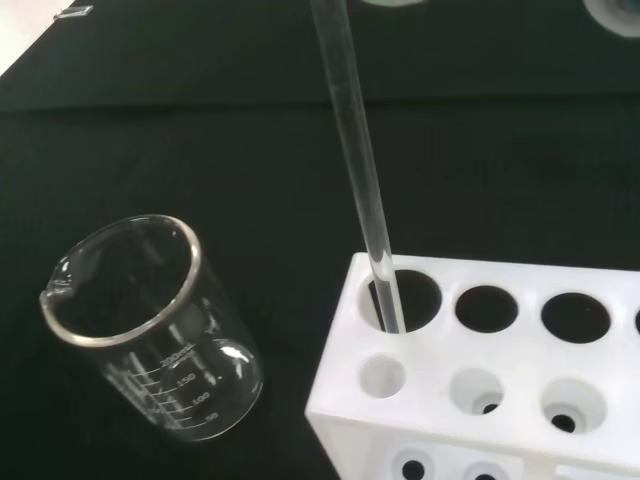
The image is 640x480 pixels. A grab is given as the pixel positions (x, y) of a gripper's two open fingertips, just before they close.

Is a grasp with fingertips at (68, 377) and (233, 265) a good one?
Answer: Yes

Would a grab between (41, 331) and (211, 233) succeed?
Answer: Yes

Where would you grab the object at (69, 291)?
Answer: [[61, 379], [233, 256]]

